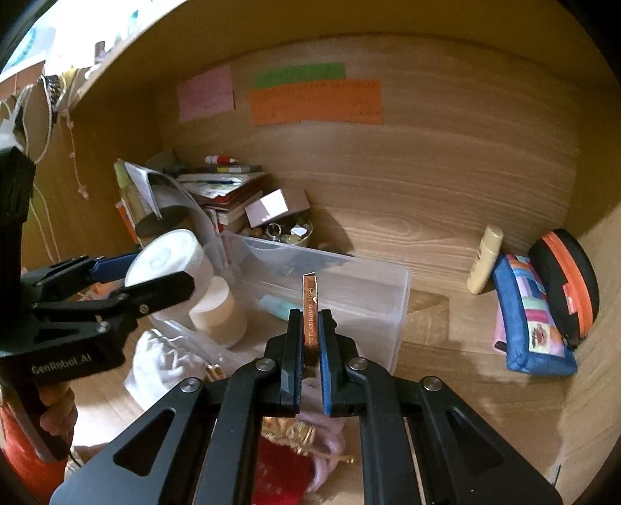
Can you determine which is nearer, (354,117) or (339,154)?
(354,117)

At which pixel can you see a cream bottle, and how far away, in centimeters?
[485, 260], 25.3 centimeters

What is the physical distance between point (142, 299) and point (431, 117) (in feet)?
1.121

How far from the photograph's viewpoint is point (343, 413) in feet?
0.202

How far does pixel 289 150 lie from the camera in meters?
0.344

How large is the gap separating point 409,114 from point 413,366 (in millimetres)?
302

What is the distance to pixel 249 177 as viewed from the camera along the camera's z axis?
331 millimetres

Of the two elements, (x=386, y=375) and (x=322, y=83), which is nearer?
(x=386, y=375)

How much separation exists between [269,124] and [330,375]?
1.192ft

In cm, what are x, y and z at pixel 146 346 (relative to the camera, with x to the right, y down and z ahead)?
(-15.5, 8.6, 18.4)

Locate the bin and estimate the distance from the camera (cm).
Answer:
(365,284), 27.3 cm

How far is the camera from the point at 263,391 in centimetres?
6.8

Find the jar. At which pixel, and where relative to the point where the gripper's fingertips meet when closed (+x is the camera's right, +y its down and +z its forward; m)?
[167,256], offset (-0.095, -0.038, 0.013)

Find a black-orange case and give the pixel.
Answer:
(567, 284)

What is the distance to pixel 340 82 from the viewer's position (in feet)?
0.835

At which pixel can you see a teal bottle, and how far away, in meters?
(276, 305), 0.292 meters

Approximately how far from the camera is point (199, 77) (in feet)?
1.021

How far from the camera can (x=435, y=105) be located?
223 millimetres

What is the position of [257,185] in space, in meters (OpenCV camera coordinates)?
(-0.079, -0.117, 0.368)

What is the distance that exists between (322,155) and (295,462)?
1.189 ft

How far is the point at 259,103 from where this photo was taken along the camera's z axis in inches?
12.34

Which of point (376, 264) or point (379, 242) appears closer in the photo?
point (376, 264)

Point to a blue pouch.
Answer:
(532, 319)
